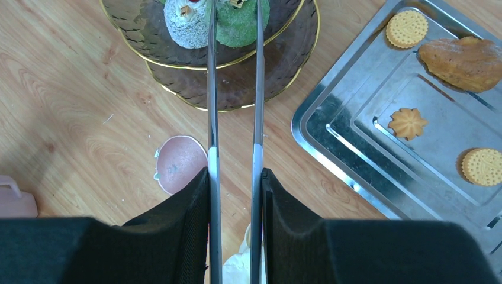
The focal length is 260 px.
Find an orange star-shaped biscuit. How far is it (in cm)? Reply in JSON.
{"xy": [406, 124], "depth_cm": 33.0}
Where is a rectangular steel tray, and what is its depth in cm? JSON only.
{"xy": [401, 173], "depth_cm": 33.6}
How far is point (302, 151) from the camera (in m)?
0.350
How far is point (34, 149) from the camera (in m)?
0.394
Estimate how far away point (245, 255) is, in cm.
28.8
